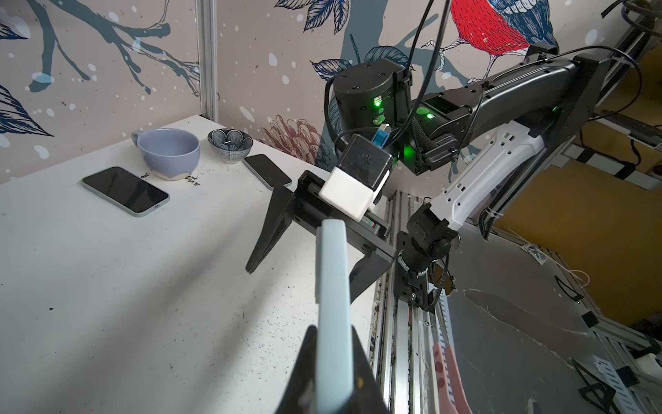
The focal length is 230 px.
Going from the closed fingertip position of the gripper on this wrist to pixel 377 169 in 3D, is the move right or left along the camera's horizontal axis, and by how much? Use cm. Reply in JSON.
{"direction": "right", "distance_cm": 3.2}

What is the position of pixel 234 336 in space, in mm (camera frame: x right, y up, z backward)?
(-140, -186, -344)

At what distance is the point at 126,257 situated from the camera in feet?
1.259

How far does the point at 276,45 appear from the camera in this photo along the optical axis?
67.7 cm

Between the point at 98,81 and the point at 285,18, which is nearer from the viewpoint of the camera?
the point at 98,81

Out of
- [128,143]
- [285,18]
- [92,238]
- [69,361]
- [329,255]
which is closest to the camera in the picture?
[329,255]

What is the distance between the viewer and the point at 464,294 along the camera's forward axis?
0.532 meters

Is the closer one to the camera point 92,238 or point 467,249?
point 92,238

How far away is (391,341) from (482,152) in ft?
1.162

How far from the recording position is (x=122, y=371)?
0.927ft

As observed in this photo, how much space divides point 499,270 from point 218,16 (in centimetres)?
105.0

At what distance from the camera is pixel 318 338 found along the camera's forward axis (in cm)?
6.9

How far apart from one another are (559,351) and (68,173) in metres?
1.070

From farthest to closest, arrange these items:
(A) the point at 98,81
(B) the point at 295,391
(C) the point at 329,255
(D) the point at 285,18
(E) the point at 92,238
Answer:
(D) the point at 285,18, (A) the point at 98,81, (E) the point at 92,238, (C) the point at 329,255, (B) the point at 295,391

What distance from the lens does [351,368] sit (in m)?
0.068

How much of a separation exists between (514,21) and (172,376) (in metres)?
0.865

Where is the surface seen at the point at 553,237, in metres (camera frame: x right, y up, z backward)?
(0.754, -0.114, -0.783)

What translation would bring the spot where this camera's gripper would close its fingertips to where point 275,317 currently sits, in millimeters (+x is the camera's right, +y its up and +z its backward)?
(-87, -125, -286)

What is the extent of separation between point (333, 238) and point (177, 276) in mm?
402

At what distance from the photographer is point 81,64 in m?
0.485

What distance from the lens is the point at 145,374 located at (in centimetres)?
28.7

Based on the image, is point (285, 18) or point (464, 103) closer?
point (464, 103)

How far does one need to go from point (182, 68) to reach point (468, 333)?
0.980 meters

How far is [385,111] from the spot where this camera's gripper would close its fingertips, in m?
0.198

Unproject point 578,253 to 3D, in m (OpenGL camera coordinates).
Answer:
(0.840, -0.163, -0.785)

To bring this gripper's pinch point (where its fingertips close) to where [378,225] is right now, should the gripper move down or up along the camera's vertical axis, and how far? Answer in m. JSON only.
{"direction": "up", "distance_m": 0.030}

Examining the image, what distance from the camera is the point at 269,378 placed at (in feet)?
1.045
